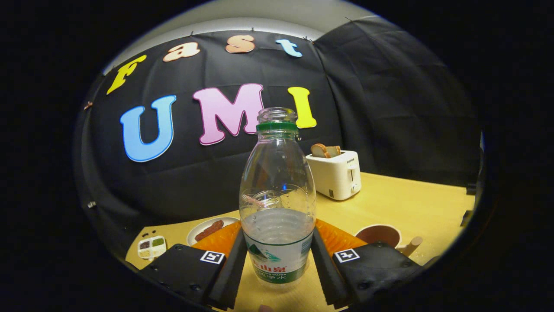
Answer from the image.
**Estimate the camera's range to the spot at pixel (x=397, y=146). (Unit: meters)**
0.662

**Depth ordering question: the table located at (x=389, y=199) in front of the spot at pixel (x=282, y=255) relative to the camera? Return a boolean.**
false

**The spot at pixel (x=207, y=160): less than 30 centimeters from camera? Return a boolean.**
false

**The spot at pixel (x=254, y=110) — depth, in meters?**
0.617

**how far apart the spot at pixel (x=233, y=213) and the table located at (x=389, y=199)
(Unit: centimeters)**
58.2

